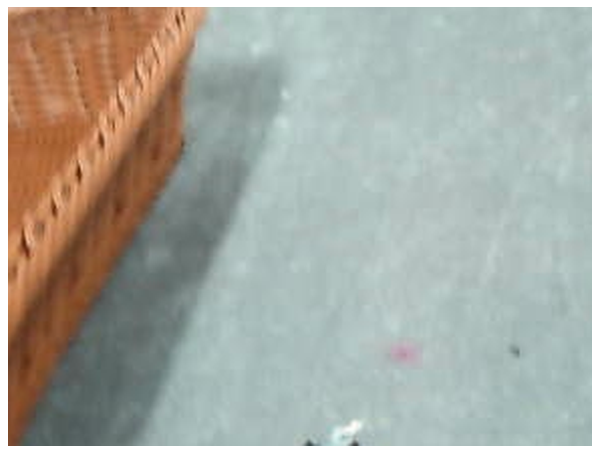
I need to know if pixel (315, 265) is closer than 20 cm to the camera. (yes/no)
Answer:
No.
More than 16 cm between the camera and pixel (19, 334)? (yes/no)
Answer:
Yes.
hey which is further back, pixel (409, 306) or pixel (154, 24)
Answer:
Pixel (154, 24) is deeper.
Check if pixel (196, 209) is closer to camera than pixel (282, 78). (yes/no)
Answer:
Yes.
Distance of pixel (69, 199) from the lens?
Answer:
Estimated at 30.2 cm.
